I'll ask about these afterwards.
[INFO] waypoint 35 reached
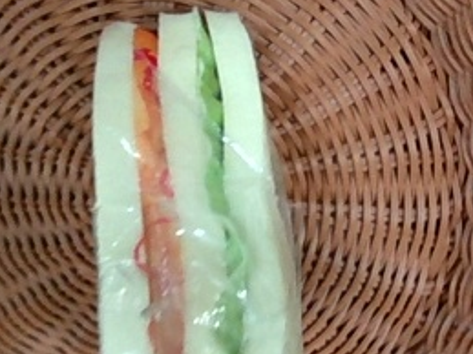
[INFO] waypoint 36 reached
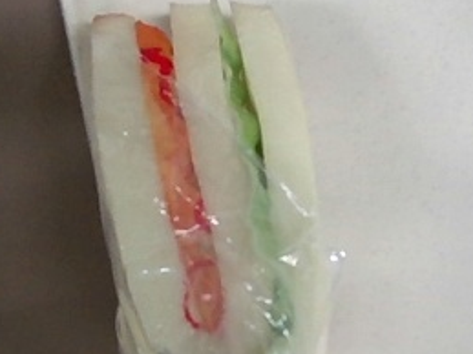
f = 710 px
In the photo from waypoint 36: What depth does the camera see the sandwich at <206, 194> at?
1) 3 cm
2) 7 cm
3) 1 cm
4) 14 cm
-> 4) 14 cm
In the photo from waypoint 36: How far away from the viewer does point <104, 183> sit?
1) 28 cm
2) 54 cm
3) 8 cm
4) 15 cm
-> 4) 15 cm
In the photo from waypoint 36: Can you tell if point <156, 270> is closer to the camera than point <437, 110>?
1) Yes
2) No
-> 1) Yes
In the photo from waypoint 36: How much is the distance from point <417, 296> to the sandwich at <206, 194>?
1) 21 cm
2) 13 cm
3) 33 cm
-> 2) 13 cm
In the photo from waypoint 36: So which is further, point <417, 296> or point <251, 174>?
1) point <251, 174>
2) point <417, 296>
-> 2) point <417, 296>
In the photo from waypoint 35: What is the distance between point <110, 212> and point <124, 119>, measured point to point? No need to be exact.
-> 3 cm
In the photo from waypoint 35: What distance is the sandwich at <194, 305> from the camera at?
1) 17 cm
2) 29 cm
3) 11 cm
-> 1) 17 cm
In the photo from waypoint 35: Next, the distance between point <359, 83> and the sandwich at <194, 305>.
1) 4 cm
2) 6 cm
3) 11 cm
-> 3) 11 cm
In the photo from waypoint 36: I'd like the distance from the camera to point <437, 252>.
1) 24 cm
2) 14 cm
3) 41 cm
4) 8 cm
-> 1) 24 cm
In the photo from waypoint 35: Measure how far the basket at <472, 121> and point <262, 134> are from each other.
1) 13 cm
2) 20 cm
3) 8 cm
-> 3) 8 cm
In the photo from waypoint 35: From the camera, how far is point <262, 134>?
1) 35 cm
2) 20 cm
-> 2) 20 cm
